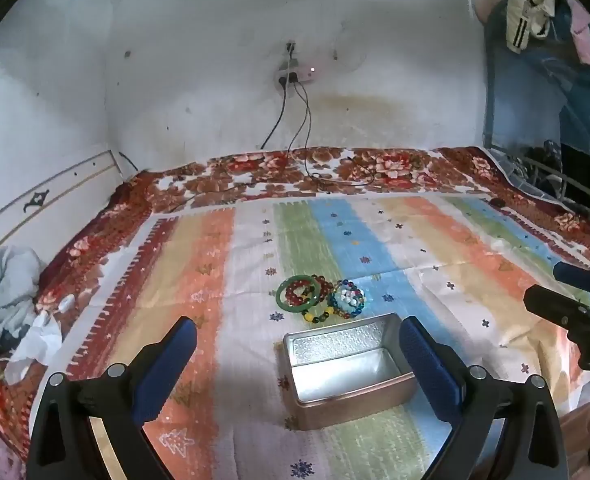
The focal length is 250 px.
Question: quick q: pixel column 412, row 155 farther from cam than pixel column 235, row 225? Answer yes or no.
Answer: yes

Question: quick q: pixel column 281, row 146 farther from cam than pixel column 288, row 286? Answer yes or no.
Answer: yes

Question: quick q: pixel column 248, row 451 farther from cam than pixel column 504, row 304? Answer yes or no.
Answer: no

